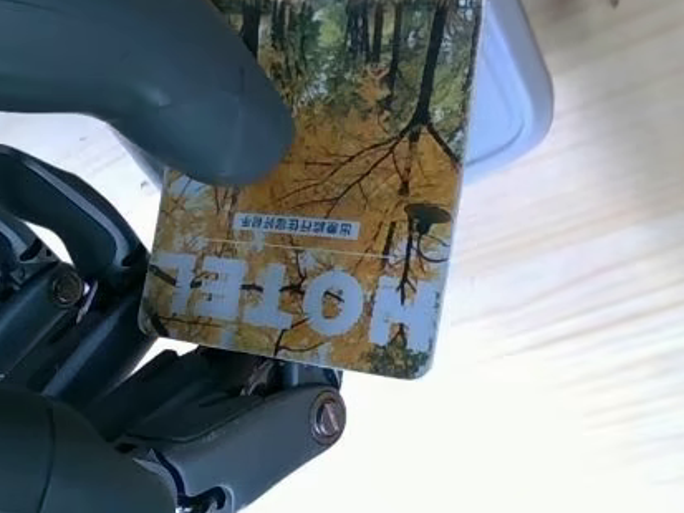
Operator: Depth to point (x=419, y=151), please. Round it. Answer in a sentence.
Robot: That's 12 cm.
Operator: Depth to point (x=317, y=305), please. Round it. Answer in a sentence.
Robot: That's 13 cm.
Operator: Depth to point (x=668, y=209), please. Round it. Answer in a sentence.
Robot: That's 20 cm.
Operator: Depth to point (x=494, y=302), please. Round it. Answer in a sentence.
Robot: That's 23 cm.
Operator: Depth to point (x=456, y=313), please. Round it. Answer in a sentence.
Robot: That's 23 cm.
Operator: Depth to point (x=570, y=118), please. Round it. Answer in a sentence.
Robot: That's 19 cm.
Operator: Distance from camera to point (x=659, y=489): does it exceed 40 cm? Write 1 for yes and 0 for no.
Robot: 0
